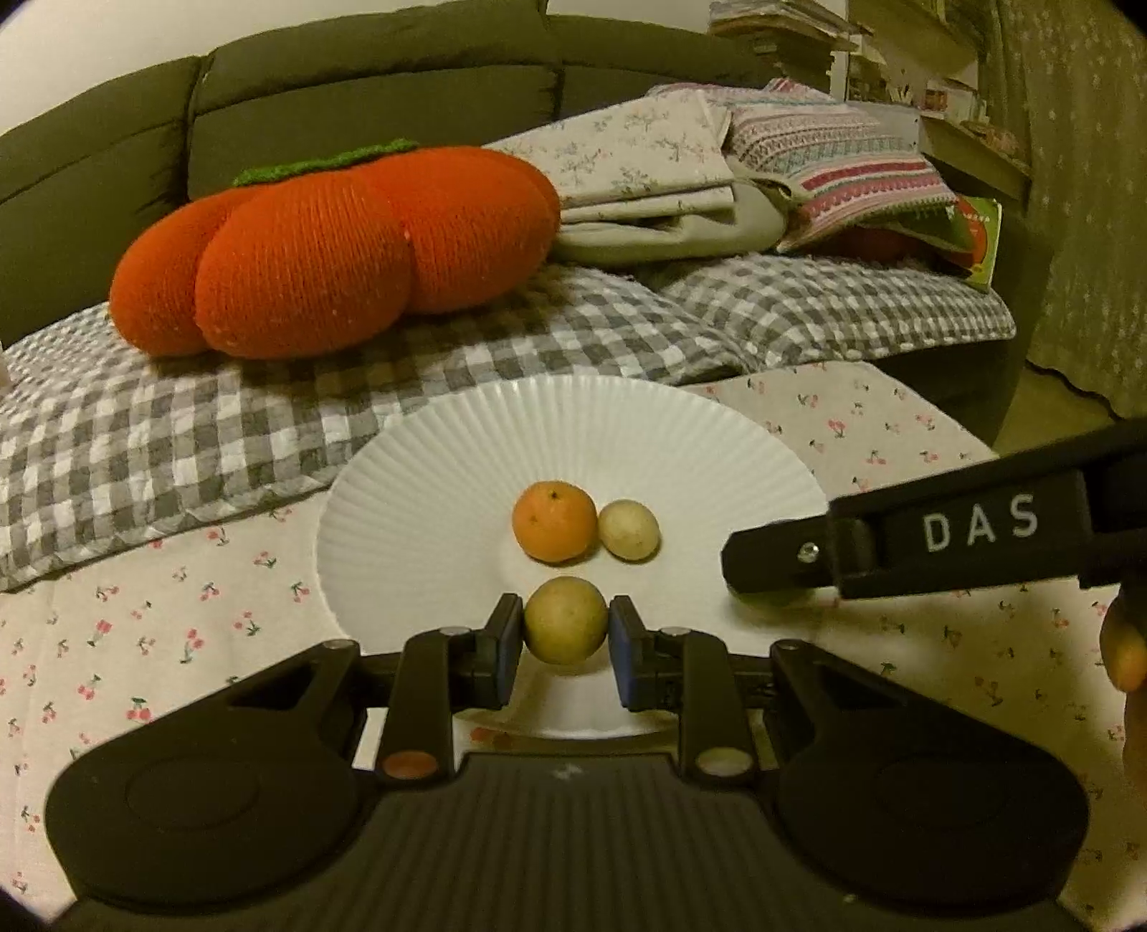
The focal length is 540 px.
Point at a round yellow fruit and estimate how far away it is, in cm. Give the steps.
Pixel: (565, 621)
Opposite edges: (566, 576), (566, 666)
Apparent size = 666 - 576 = 90 px
True size: about 2.5 cm
Depth = focal length * true size / apparent size = 540 * 2.5 / 90 = 15.0 cm
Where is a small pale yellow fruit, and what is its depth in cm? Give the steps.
Pixel: (629, 529)
Opposite edges: (629, 500), (629, 563)
Apparent size = 563 - 500 = 63 px
True size: about 2.7 cm
Depth = focal length * true size / apparent size = 540 * 2.7 / 63 = 23.1 cm
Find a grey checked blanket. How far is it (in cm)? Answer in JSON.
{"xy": [180, 431], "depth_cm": 24.7}
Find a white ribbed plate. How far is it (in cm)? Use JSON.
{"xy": [445, 517], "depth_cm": 23.9}
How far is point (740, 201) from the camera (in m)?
0.47
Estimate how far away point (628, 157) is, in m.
0.49
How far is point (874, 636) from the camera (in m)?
0.20
